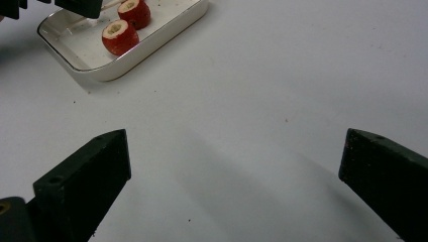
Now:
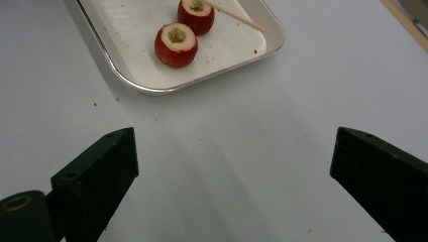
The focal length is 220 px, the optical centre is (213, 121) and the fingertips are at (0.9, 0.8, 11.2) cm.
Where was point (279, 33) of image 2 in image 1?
out of view
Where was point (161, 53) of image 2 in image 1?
[108, 47]
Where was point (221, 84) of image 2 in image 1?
[169, 48]
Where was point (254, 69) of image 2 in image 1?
[198, 25]
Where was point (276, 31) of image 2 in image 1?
out of view
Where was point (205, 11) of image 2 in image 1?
[135, 5]
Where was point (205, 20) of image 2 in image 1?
[137, 11]
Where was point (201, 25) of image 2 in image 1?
[136, 16]
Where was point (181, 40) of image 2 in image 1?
[117, 30]
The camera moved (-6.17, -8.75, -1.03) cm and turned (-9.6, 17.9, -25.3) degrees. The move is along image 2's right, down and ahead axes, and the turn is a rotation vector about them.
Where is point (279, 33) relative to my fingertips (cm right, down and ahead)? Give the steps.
Match in image 1: out of view, so can't triangulate
Depth ≈ 19.5 cm
Right of the camera = (x - centre x) × depth / focal length = (279 - 213) × 19.5 / 220 = 5.8 cm
Down from the camera = (y - centre y) × depth / focal length = (33 - 121) × 19.5 / 220 = -7.8 cm
From the fingertips = (right, down, depth) - fingertips = (5.8, -7.8, 19.5) - (0.9, 0.8, 11.2) = (4.9, -8.6, 8.3) cm
Would closing now pinch that exact spot? no
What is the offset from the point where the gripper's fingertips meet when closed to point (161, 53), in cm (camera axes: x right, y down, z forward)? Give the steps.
Match in image 1: (108, 47)
Lens distortion: small
Corrected for the turn = (108, 47) rotated by (9.6, -17.9, 25.3) degrees = (60, -88)
Disparity in y = -88 - 53 = -141 px
Pixels from centre = -88 - 121 = -209 px
Depth = (focal length × move down - pixels from centre × move ahead) / disparity = (220 × (-8.75) - (-209) × (-1.03)) / (-141) = (-1925 - 215.27) / (-141) = -2140.27 / (-141) = 15.2 cm
Right of the camera = (x - centre x) × depth / focal length = (161 - 213) × 15.2 / 220 = -3.6 cm
Down from the camera = (y - centre y) × depth / focal length = (53 - 121) × 15.2 / 220 = -4.7 cm
From the fingertips = (right, down, depth) - fingertips = (-3.6, -4.7, 15.2) - (0.9, 0.8, 11.2) = (-4.5, -5.5, 4.0) cm
Would closing now pinch that exact spot? no
